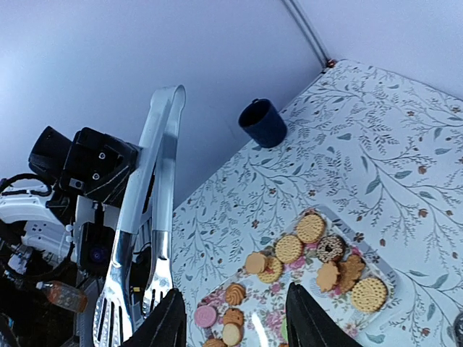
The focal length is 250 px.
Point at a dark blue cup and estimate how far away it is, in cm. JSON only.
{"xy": [261, 121], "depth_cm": 51.2}
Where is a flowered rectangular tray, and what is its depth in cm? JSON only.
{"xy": [262, 306], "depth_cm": 35.5}
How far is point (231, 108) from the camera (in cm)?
66.1
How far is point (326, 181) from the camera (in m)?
0.424
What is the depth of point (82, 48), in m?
0.451
